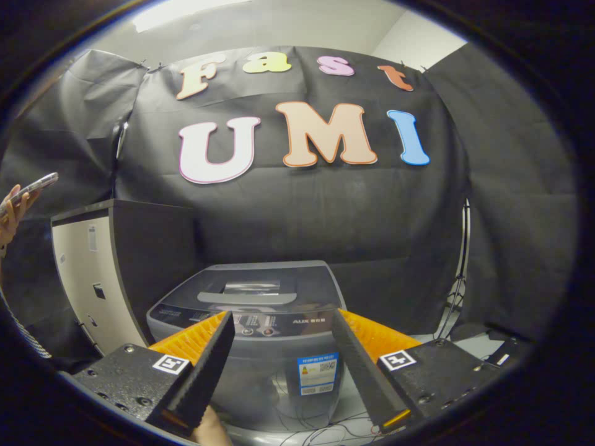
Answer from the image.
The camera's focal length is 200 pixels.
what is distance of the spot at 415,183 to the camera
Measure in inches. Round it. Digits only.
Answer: 14
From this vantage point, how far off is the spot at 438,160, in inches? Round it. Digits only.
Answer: 13
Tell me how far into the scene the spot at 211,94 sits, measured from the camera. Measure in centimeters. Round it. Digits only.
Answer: 31
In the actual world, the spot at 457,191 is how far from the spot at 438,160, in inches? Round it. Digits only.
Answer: 4
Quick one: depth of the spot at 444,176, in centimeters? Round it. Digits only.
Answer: 34
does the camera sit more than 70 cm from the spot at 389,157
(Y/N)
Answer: N
